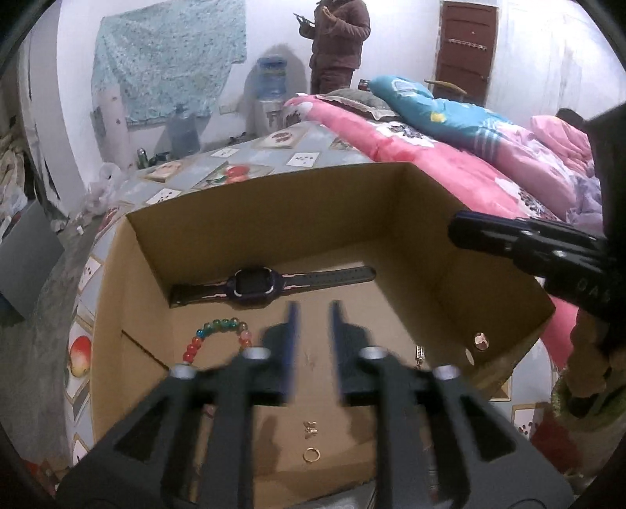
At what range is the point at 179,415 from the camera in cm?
4.6

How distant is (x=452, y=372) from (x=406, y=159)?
1.548ft

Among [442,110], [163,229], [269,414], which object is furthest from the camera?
[442,110]

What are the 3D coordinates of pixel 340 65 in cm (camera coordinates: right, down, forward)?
(17.6, -124.4, 127.0)

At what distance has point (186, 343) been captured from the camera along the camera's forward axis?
0.198 m

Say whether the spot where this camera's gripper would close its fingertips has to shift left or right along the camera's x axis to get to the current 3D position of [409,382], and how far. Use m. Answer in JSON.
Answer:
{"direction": "right", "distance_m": 0.029}

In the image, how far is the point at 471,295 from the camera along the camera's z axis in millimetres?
195

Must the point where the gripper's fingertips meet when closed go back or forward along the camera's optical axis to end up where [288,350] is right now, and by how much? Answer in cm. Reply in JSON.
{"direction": "back", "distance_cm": 4.6}

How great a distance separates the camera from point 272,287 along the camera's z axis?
23.6 centimetres

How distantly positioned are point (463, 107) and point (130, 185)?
1.385 metres

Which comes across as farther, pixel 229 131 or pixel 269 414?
pixel 229 131

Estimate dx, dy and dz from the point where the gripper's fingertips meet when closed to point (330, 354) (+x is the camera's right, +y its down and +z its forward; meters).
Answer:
(0.014, 0.060, 0.071)

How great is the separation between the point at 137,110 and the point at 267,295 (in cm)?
209.8

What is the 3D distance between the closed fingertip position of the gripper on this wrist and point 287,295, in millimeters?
120

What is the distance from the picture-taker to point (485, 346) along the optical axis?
0.584ft

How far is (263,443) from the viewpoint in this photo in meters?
0.140

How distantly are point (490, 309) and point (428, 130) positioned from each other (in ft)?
2.103

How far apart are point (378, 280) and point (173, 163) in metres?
0.539

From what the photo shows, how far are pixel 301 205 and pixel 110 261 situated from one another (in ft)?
0.587

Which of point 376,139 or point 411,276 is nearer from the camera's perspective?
point 411,276

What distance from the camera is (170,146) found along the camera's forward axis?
1661 millimetres

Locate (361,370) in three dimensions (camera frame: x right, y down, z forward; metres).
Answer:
(0.016, 0.040, 0.072)

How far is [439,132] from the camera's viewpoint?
0.588 m

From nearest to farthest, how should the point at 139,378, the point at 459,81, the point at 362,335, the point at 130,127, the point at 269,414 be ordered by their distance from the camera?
the point at 362,335
the point at 139,378
the point at 269,414
the point at 130,127
the point at 459,81

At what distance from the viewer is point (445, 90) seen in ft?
5.278

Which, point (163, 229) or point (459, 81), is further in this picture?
point (459, 81)

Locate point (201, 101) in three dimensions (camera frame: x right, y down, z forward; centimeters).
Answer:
(-93.7, -122.2, 155.4)
